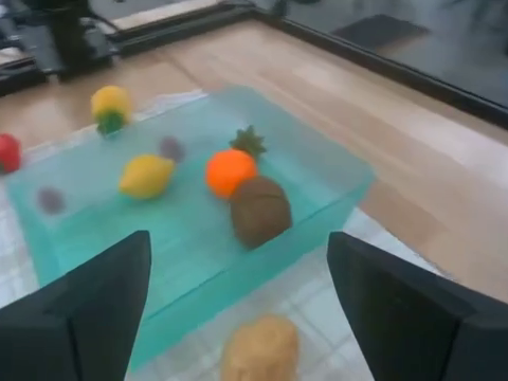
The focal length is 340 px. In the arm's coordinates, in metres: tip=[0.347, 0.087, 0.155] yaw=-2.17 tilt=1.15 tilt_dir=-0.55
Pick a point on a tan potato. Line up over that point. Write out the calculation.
Tan potato: at (261, 347)
Where the gripper would land: below the image
Offset right in the image: about 0.006 m
Offset up in the image: about 0.018 m
Image right, in the arm's axes = (cos(yaw), sin(yaw)) = (cos(-2.17), sin(-2.17)) = (-0.564, -0.826)
Image up, in the arm's axes = (-sin(yaw), cos(yaw)) = (0.826, -0.564)
Move = offset right * image right + offset up * image up = 0.006 * (-0.564, -0.826) + 0.018 * (0.826, -0.564) = (0.011, -0.015) m
Goal = tip + move = (0.347, 0.087) + (0.011, -0.015) = (0.358, 0.072) m
Length of the move = sqrt(0.011^2 + (-0.015)^2) = 0.019 m
Lined up already (within 0.02 m)? 0.019 < 0.02, so yes
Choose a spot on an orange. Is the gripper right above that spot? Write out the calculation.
Orange: at (231, 165)
Where the gripper would land: below the image
Offset right in the image: about -0.009 m
Offset up in the image: about 0.187 m
Image right, in the arm's axes = (cos(yaw), sin(yaw)) = (cos(-2.17), sin(-2.17)) = (-0.564, -0.826)
Image up, in the arm's axes = (-sin(yaw), cos(yaw)) = (0.826, -0.564)
Move = offset right * image right + offset up * image up = -0.009 * (-0.564, -0.826) + 0.187 * (0.826, -0.564) = (0.160, -0.098) m
Goal = tip + move = (0.347, 0.087) + (0.160, -0.098) = (0.507, -0.011) m
Length of the move = sqrt(0.160^2 + (-0.098)^2) = 0.188 m
Lined up (within 0.02 m)? 0.188 >= 0.02, so no
